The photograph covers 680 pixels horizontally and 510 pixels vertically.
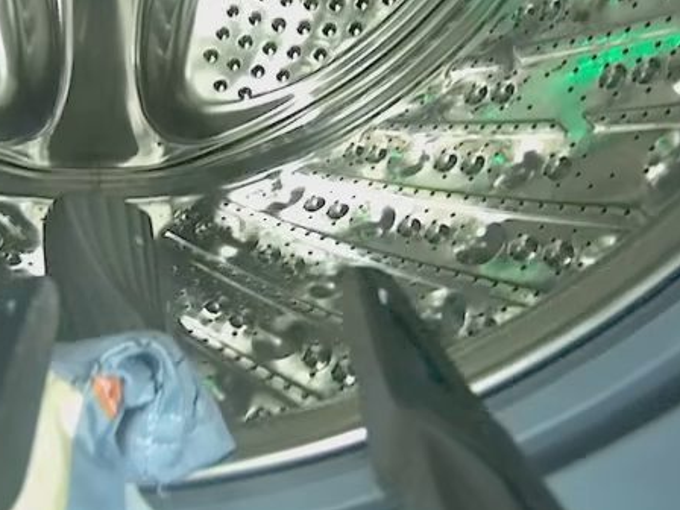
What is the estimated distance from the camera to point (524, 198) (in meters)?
0.370

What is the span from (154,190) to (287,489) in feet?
0.911

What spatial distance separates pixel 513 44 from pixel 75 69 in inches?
9.50

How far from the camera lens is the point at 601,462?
0.655 ft

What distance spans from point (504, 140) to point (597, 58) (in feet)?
0.187

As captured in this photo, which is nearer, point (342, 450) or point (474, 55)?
point (342, 450)

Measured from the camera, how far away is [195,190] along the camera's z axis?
18.12 inches

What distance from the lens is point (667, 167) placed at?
324 mm

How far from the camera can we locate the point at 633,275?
0.217 m

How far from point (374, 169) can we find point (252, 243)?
8.0cm

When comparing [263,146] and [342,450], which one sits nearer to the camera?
[342,450]

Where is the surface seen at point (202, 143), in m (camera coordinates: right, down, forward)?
(-0.086, -0.069, 0.460)

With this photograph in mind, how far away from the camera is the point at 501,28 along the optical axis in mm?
412

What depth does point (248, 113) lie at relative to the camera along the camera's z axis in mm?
457

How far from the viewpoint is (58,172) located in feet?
1.451

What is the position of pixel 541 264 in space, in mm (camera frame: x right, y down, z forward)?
(87, 3, 351)

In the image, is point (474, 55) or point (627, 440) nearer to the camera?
point (627, 440)

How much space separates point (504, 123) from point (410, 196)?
60mm

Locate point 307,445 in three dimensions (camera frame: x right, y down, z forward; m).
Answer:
(-0.011, 0.055, 0.230)

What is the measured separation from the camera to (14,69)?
39.9 centimetres

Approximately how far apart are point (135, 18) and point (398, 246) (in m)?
0.186
